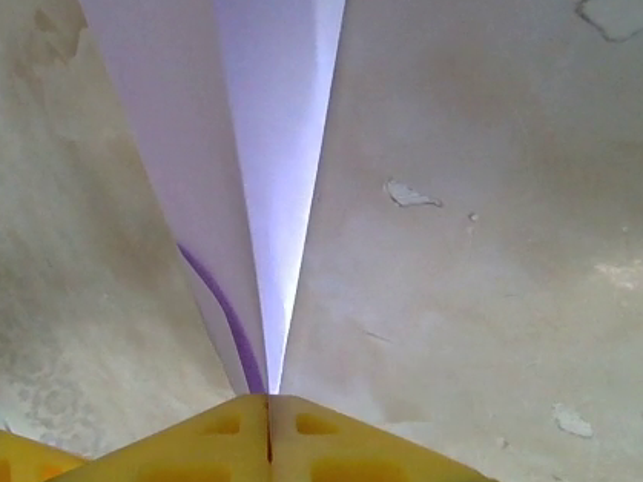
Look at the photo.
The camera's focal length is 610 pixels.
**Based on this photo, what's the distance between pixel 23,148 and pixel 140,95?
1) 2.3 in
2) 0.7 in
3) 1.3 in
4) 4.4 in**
4) 4.4 in

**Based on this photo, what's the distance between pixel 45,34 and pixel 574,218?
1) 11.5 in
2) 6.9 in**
2) 6.9 in

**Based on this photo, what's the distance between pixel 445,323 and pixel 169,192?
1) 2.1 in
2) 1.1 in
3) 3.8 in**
3) 3.8 in

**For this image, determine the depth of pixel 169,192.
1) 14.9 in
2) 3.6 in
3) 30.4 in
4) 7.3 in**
4) 7.3 in

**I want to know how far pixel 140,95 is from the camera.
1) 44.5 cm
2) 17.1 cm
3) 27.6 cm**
2) 17.1 cm

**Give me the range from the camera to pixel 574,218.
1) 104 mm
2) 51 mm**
1) 104 mm

